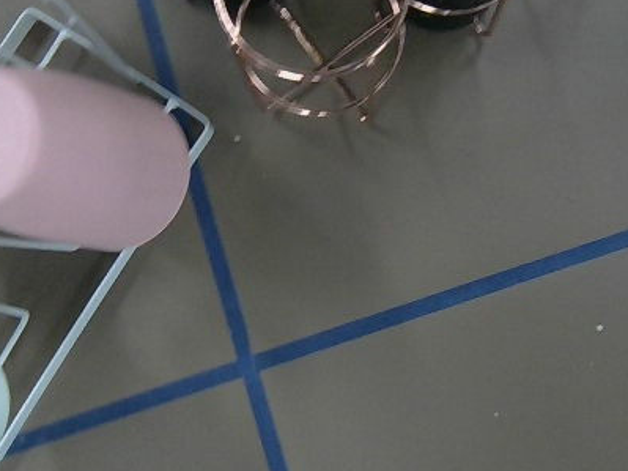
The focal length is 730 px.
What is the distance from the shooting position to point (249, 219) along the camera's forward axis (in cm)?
43.0

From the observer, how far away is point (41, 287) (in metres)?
0.433

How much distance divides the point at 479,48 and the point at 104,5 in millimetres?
227

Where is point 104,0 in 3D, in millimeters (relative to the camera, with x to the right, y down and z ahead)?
(-126, -142, 446)

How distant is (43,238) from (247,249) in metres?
0.137

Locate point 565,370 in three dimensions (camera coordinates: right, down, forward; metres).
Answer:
(0.143, 0.077, 0.411)

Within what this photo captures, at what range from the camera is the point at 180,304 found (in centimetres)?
42.8

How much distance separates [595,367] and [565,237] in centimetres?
7.6

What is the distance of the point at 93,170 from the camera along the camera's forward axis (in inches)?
11.86

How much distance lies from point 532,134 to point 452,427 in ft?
0.576

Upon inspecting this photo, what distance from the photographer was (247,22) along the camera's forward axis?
0.439m

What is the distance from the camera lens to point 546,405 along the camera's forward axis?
410 mm

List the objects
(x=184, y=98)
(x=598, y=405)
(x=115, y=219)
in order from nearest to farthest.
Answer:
(x=115, y=219) < (x=598, y=405) < (x=184, y=98)

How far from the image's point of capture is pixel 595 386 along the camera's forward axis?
410 mm

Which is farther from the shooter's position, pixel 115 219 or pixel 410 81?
pixel 410 81

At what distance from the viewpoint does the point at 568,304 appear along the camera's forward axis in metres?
0.414

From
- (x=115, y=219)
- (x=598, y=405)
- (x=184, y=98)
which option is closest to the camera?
(x=115, y=219)

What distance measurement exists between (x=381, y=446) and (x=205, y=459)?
9.9cm

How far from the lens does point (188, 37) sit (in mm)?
441

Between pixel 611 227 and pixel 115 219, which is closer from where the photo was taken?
pixel 115 219

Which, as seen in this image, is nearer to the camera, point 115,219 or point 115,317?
point 115,219

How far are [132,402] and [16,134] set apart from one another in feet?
0.663

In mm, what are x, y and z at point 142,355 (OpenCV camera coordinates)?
(-98, 68, 427)
